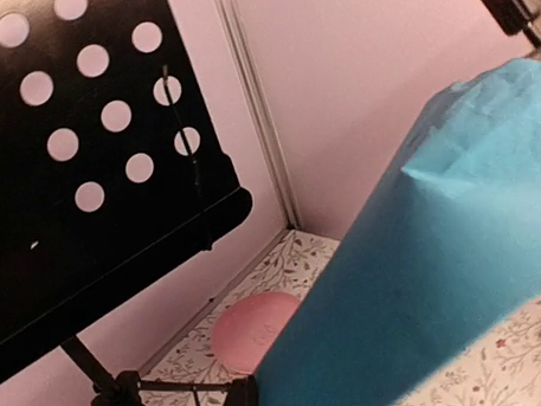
Pixel (322, 31) has a depth from the camera of 696 millimetres.
Checking pixel (117, 337) against pixel (498, 180), the farther from the camera turns out to be pixel (117, 337).
Between pixel (274, 284) and pixel (60, 304), the one that lies farther from the camera is pixel (274, 284).
The z-distance from the camera to pixel (79, 211) is 264 millimetres.
The range from the camera to pixel (381, 354) is 64 millimetres.
Pixel (60, 304) and pixel (117, 337) sit about 499 millimetres from each other.
